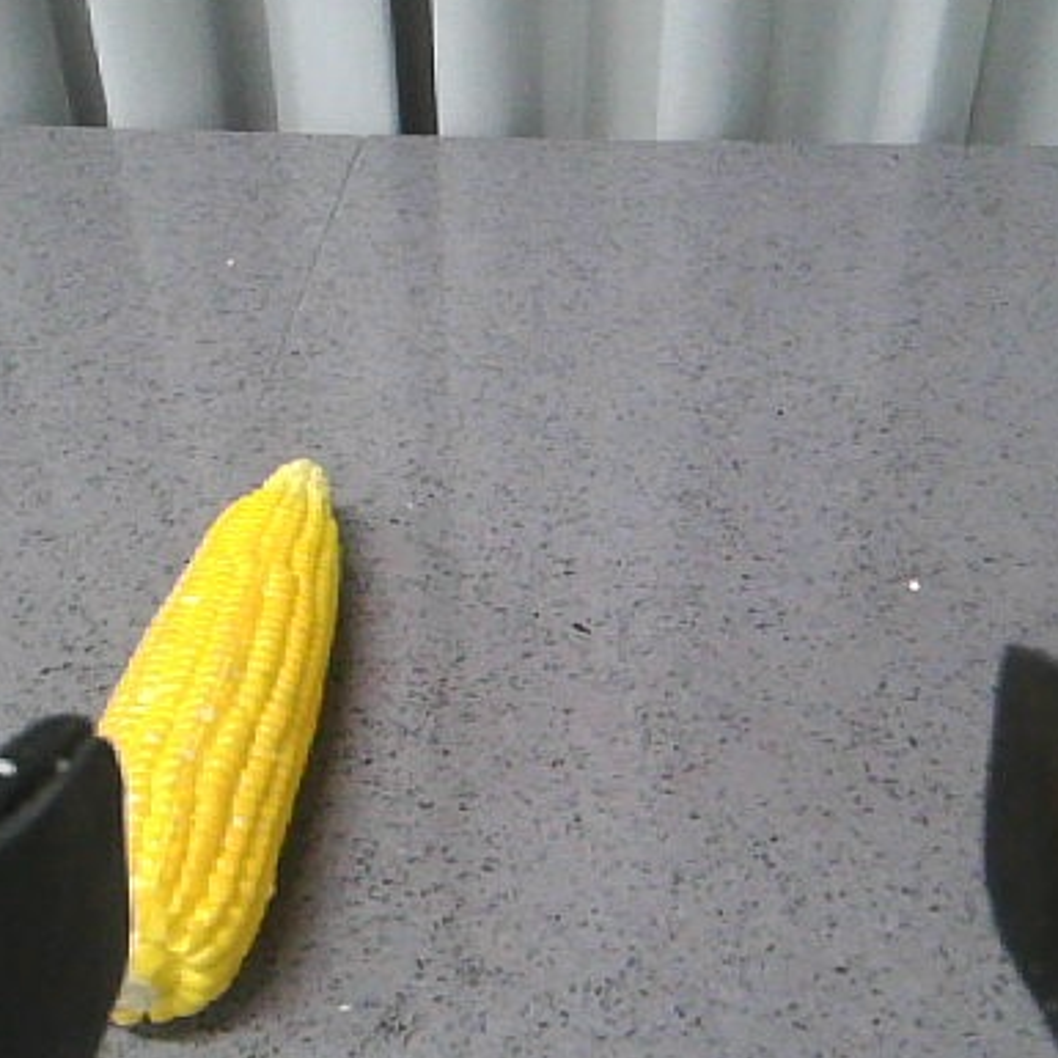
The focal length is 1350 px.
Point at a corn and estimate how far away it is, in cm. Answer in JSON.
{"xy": [212, 710], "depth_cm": 32.1}
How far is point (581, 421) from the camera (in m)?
0.50
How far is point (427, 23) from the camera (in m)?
0.69
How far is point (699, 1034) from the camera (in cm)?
30.6
